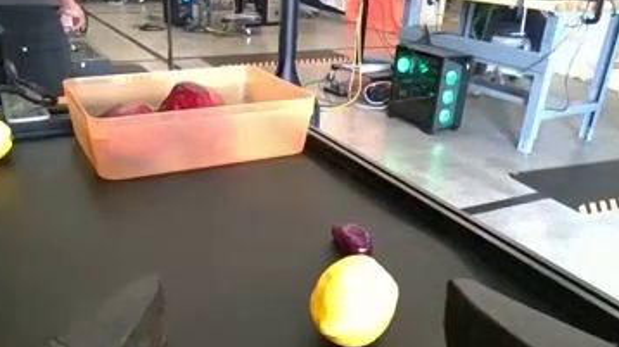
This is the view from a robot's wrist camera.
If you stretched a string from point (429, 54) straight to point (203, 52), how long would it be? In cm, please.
The distance of point (429, 54) from point (203, 52) is about 187.5 centimetres.

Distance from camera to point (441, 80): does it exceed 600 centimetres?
no

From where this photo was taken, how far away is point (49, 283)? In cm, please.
Measured from the camera, point (49, 283) is 38.1 centimetres away.

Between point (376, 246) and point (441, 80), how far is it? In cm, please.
As the crow flies, point (441, 80) to point (376, 246) is 331.1 centimetres.

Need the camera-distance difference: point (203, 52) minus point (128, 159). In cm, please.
Relative to point (128, 159), point (203, 52) is further back by 403.4 centimetres.

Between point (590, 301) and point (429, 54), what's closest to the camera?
Looking at point (590, 301) and point (429, 54), what sits nearer the lens is point (590, 301).

